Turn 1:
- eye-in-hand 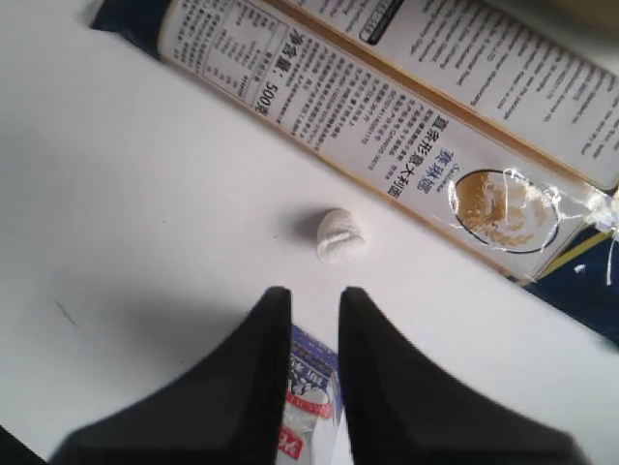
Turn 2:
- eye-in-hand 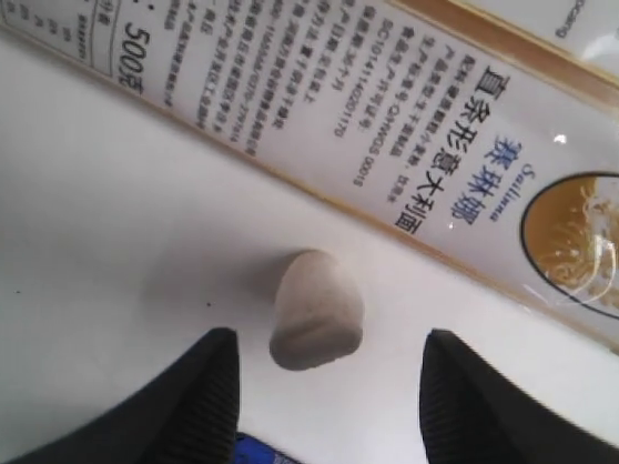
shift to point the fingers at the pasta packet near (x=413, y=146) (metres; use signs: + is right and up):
(0.018, 0.052)
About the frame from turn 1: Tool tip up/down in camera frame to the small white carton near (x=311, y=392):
down
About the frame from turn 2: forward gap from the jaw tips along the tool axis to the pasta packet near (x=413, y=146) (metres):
0.015
